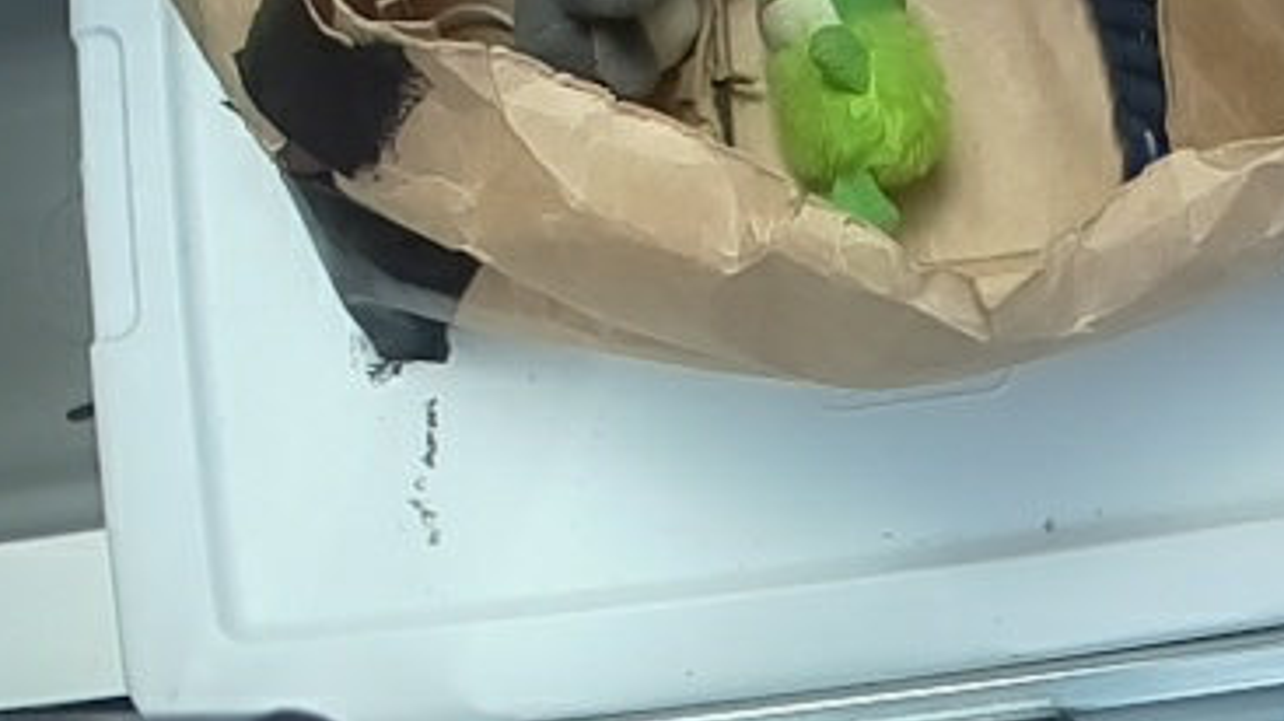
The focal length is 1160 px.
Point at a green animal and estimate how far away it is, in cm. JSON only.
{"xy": [862, 106], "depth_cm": 24.9}
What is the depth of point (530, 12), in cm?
25.4
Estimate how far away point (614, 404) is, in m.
0.287
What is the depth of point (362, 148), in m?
0.177
